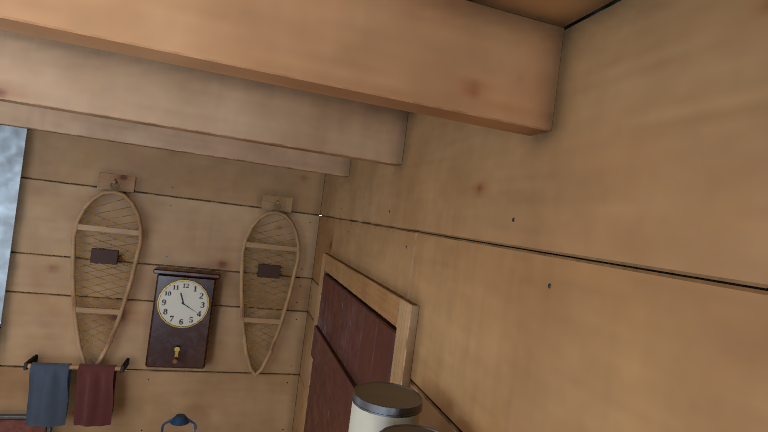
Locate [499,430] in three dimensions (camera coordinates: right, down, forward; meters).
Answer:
(0.160, 0.297, 0.668)

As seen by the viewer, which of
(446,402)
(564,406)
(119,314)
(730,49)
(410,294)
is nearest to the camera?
(730,49)

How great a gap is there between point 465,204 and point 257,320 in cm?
159.9

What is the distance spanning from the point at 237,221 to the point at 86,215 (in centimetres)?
59.8

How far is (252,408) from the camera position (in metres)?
2.244

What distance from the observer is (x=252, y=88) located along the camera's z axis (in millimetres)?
1110

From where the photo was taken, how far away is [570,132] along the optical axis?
0.602 m

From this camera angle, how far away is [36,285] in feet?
6.490

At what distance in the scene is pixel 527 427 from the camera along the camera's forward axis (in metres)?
0.610

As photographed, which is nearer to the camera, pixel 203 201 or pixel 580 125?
pixel 580 125

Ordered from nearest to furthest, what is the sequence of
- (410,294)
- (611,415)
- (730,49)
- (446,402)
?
(730,49) → (611,415) → (446,402) → (410,294)

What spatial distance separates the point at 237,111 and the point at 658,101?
0.880 m

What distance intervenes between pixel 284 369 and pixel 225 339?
1.022ft

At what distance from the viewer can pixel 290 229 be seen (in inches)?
89.41

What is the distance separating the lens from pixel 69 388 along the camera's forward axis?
1945 millimetres

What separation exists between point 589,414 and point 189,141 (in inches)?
59.24

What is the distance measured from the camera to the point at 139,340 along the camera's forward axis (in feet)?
6.877

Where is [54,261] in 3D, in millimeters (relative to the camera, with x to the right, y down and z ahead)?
(-1365, 188, 1994)

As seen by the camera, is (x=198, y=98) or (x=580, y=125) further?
(x=198, y=98)

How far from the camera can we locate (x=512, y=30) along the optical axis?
24.26 inches

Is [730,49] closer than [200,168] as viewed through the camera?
Yes

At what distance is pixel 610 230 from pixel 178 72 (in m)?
0.946

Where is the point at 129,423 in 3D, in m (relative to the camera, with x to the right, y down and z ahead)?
(-1.107, 0.902, 2.094)
